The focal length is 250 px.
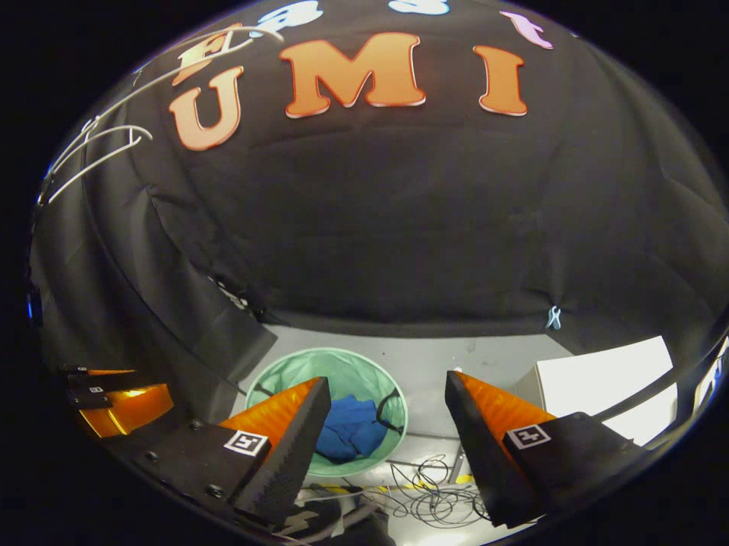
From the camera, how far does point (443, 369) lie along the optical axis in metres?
1.053

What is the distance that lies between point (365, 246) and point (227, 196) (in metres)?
0.541

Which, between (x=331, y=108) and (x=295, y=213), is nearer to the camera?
(x=331, y=108)

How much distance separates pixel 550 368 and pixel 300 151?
890mm

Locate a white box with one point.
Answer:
(606, 387)

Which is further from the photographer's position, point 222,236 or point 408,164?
point 222,236

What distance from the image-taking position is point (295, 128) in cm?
55.0

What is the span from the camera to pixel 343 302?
43.03 inches

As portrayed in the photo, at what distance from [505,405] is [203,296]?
1130mm

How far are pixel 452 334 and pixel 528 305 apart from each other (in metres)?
0.432

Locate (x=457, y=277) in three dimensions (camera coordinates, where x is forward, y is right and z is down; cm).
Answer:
(90.8, 36.5, 2.1)

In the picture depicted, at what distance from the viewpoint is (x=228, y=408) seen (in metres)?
0.873

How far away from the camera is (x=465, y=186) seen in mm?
640

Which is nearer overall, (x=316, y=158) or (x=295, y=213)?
(x=316, y=158)

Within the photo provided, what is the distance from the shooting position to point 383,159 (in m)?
0.616

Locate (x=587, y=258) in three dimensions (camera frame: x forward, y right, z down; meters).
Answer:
(0.721, 0.957, -0.079)

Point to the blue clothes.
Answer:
(352,434)

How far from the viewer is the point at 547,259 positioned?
0.771 m

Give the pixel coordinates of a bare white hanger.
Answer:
(107, 156)

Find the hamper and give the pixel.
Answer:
(336, 371)

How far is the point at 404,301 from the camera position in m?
1.045
